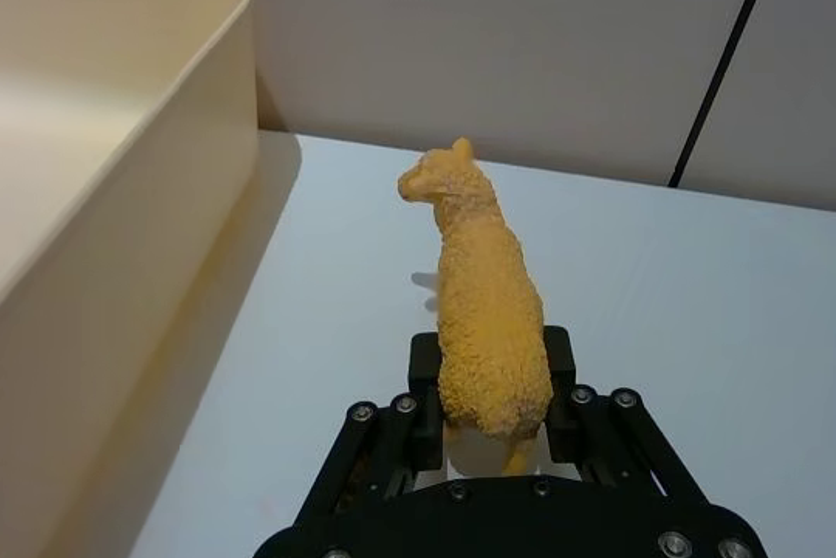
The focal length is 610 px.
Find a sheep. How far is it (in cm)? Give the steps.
Position in the image: (485, 299)
Edges: (437, 316), (539, 297)
Apparent size = √((539 - 437)² + (316 - 297)²) = 104 px
Real size ≈ 2.8 cm
Depth = focal length × real size / apparent size = 610 × 2.8 / 104 = 16.4 cm
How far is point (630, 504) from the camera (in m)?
0.109
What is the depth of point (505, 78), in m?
0.264
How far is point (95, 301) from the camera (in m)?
0.138
